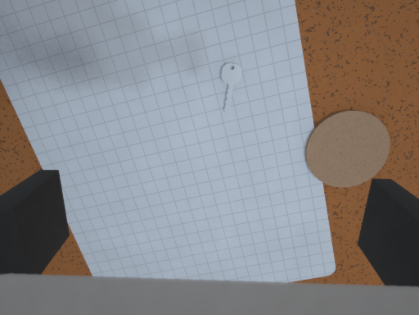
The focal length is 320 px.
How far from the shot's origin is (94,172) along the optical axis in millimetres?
378

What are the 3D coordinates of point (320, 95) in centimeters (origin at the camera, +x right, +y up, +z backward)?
(11.7, 6.5, -33.4)

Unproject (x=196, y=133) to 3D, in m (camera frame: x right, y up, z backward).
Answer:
(-0.014, 0.027, -0.355)

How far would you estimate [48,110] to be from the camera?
355 mm

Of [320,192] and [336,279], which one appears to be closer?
[320,192]

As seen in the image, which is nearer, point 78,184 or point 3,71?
point 3,71

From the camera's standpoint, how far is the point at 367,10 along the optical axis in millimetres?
304

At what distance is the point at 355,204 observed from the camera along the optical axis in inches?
14.80

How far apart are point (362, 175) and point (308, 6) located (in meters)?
0.191

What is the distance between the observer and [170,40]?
1.057 ft

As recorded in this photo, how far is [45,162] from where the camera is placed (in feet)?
1.236

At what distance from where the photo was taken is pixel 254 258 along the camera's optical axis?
408mm

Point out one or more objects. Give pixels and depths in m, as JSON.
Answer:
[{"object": "coaster", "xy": [347, 148], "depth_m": 0.348}, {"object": "key", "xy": [231, 80], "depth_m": 0.329}]

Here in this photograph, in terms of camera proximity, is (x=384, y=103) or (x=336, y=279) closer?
(x=384, y=103)

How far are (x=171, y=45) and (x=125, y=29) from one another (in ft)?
0.159

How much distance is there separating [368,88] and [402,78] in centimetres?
3.3

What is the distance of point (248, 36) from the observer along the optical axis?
0.317 meters

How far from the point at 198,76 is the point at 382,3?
0.189 m
